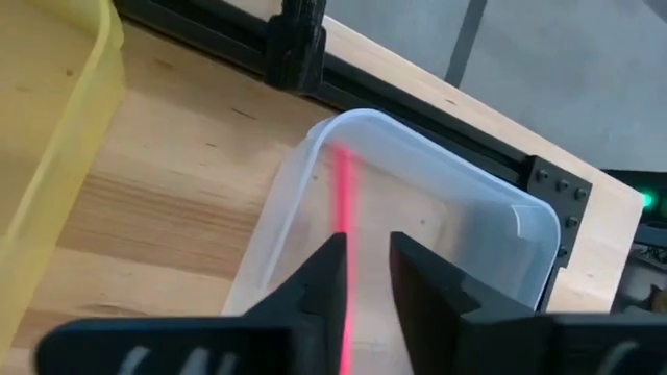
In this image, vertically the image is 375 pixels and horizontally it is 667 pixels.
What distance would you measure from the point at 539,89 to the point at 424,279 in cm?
149.2

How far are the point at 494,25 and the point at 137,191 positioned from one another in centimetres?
134.4

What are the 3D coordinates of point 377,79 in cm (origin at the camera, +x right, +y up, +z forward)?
(2.0, 5.6, 17.2)

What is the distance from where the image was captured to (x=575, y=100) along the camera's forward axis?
1.382 metres

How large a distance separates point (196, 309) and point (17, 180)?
0.300ft

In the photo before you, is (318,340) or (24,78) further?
(24,78)

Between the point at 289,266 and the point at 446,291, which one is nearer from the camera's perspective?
the point at 446,291

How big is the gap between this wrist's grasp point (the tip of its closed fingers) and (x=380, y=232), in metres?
0.088

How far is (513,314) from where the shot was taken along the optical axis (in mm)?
58

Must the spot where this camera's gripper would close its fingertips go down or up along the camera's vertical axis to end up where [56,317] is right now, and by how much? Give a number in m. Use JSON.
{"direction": "down", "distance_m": 0.037}

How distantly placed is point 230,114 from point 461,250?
15.7 cm

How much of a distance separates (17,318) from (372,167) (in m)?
0.171

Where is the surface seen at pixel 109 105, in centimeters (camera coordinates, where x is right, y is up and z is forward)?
(-9.5, 3.4, 13.8)

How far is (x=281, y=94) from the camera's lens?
0.564ft

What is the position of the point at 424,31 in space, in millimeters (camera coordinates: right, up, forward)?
(270, 497, 1066)

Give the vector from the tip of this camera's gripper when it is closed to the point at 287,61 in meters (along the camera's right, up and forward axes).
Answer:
(-0.033, 0.072, 0.034)

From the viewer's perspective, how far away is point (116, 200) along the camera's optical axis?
5.84 inches

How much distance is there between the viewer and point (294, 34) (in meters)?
0.140

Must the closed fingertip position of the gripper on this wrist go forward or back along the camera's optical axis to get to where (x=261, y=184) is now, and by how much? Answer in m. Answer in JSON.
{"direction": "forward", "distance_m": 0.064}

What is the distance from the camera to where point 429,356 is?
0.072 metres

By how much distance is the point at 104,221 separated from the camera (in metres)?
0.148

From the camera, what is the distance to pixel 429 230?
20.8 cm

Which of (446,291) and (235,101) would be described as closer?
(446,291)

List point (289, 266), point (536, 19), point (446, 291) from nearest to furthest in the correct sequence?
point (446, 291)
point (289, 266)
point (536, 19)

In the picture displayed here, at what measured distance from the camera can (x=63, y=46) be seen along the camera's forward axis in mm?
133

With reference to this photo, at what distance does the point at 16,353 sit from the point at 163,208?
0.266ft

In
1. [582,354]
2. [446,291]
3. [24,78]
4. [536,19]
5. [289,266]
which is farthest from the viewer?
[536,19]
